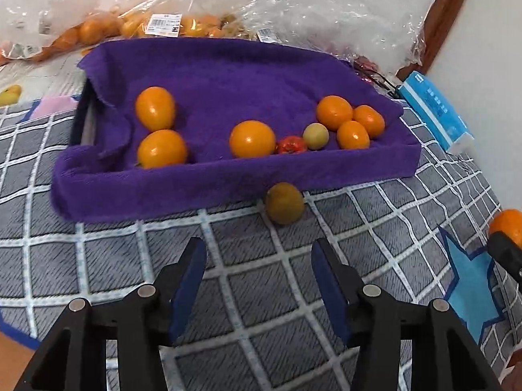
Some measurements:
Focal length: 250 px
**Question:** What distance separates the small yellow-green fruit located at (315, 136) from the camera? Measure in mm.
**Answer:** about 211 mm

**Question:** Planning a pinch grasp on the dull yellow fruit located at (284, 201): how wide is it? Measure in mm.
**Answer:** about 25 mm

**Question:** Which is nearest the camera out of the dull yellow fruit located at (284, 201) and the small red fruit located at (293, 143)?
**Answer:** the dull yellow fruit

